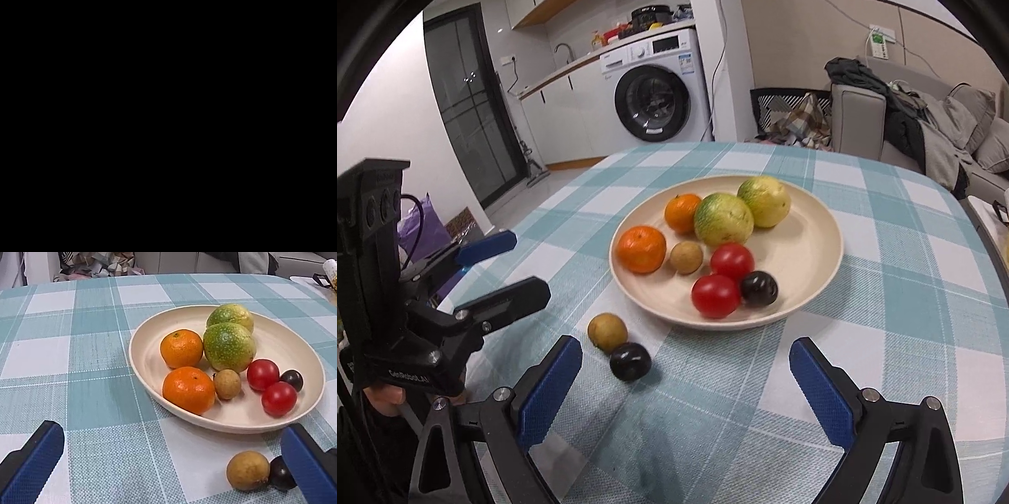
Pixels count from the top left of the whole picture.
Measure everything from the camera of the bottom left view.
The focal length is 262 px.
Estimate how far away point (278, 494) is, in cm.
17.9
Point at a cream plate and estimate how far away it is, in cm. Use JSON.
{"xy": [313, 362], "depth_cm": 28.7}
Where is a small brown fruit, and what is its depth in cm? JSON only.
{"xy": [227, 383], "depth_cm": 25.1}
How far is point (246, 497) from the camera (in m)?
0.178
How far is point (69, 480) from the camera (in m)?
0.179
